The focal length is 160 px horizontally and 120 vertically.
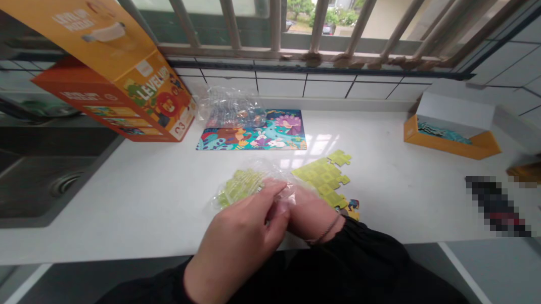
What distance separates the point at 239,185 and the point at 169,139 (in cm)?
29.2

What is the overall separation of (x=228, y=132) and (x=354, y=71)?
447mm

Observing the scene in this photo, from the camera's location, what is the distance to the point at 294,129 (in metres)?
0.52

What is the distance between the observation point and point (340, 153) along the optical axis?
0.45 meters

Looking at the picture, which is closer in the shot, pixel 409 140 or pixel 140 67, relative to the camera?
pixel 140 67

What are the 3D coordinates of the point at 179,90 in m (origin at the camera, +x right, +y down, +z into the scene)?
(-0.249, -0.228, 0.481)

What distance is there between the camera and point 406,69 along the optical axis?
41.4cm

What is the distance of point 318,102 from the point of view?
616 mm

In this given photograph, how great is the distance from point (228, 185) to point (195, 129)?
0.937 feet

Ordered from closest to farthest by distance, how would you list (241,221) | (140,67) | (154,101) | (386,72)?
(241,221), (140,67), (154,101), (386,72)

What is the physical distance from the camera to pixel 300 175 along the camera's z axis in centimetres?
40.6

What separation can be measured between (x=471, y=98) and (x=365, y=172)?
0.47 meters

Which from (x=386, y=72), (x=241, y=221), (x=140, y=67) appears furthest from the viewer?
(x=386, y=72)

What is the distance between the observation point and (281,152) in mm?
458

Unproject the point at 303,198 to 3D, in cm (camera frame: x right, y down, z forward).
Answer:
(5.1, 9.4, 24.7)

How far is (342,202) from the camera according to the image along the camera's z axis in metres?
0.35

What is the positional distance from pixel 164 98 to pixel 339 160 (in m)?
0.49

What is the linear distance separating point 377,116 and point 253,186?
571mm

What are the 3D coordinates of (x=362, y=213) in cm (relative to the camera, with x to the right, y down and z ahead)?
(20.6, 18.2, 34.4)

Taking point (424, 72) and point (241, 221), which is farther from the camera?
point (424, 72)

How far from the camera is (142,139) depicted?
0.49 meters

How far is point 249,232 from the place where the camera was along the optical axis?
0.18 meters
